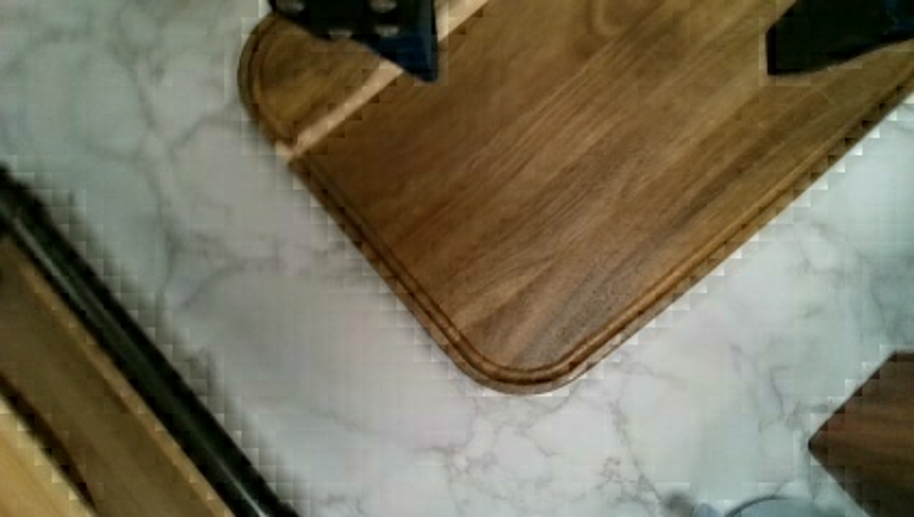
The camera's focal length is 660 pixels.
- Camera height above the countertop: 43 cm
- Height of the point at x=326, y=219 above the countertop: 0 cm
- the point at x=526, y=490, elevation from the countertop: 0 cm
